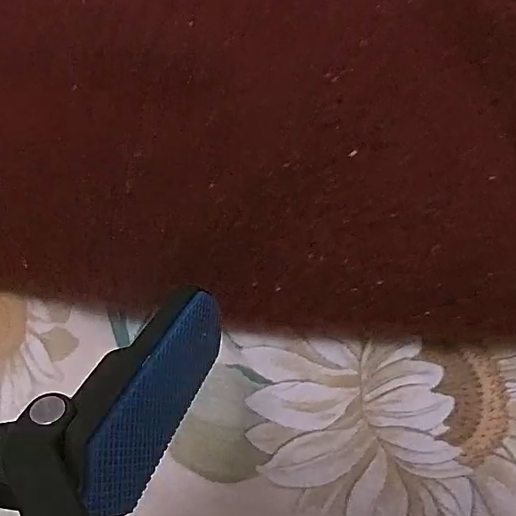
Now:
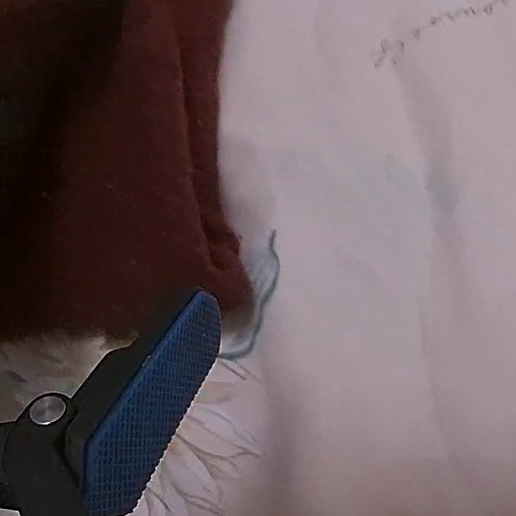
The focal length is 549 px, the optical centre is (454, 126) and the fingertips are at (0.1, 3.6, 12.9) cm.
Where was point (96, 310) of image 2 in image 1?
[432, 316]
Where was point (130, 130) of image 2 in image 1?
out of view
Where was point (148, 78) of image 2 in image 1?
out of view
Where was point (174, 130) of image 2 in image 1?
out of view
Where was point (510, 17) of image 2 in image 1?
out of view
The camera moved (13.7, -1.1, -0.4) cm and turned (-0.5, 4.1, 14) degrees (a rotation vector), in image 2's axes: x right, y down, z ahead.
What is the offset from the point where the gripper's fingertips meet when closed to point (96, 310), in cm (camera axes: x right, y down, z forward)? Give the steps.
Match in image 1: (432, 316)
Lens distortion: too large to triangulate
Estimated depth ≈ 17.4 cm
Right of the camera ≈ -14.2 cm
Down from the camera ≈ 7.2 cm
Offset = (right, down, depth) − fingertips = (-14.2, 7.2, 17.4) − (0.1, 3.6, 12.9) = (-14.3, 3.6, 4.5) cm
Would closing now pinch that exact spot? no
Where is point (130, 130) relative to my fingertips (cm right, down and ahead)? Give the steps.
Match in image 1: out of view, so can't triangulate
Estimated depth ≈ 19.2 cm
Right of the camera ≈ -13.0 cm
Down from the camera ≈ 0.1 cm
Offset = (right, down, depth) − fingertips = (-13.0, 0.1, 19.2) − (0.1, 3.6, 12.9) = (-13.1, -3.5, 6.3) cm
Would closing now pinch that exact spot? no
